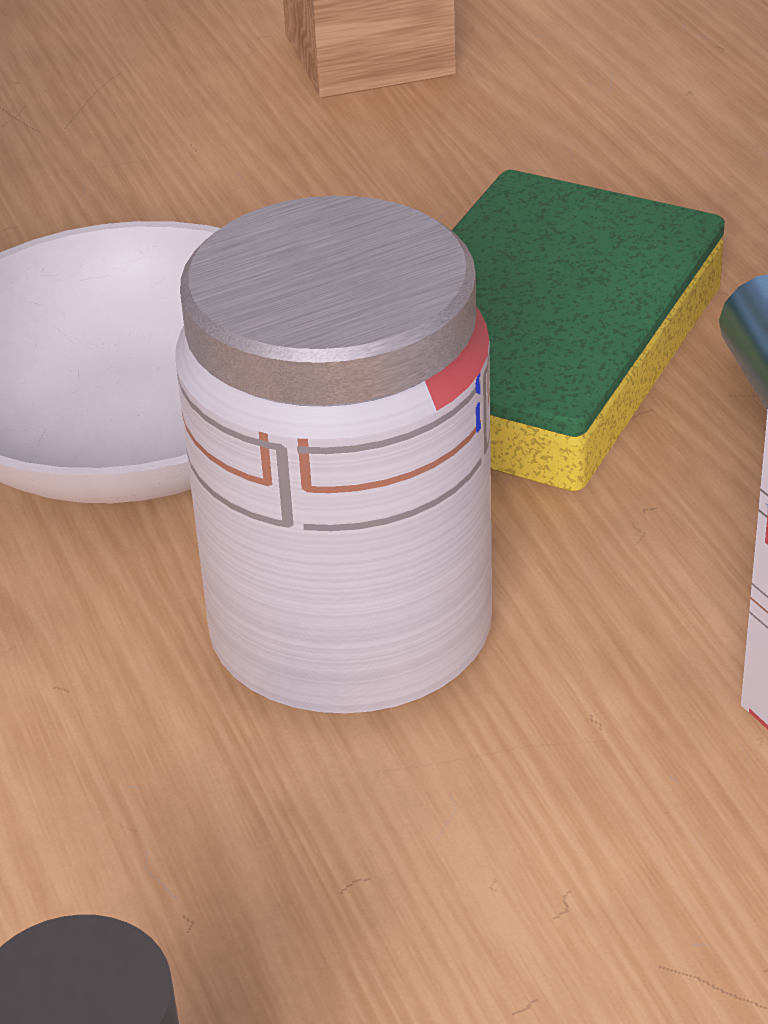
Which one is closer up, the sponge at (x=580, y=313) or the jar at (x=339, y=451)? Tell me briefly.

The jar is in front.

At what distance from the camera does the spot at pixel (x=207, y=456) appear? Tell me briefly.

About 48.2 centimetres.

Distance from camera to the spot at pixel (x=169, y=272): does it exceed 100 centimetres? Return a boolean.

False

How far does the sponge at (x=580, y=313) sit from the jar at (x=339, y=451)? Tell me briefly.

16.0 centimetres or so.

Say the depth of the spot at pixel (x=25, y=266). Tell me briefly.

Its depth is about 63.1 centimetres.

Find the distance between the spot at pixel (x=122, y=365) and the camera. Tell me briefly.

The depth is 63.0 centimetres.

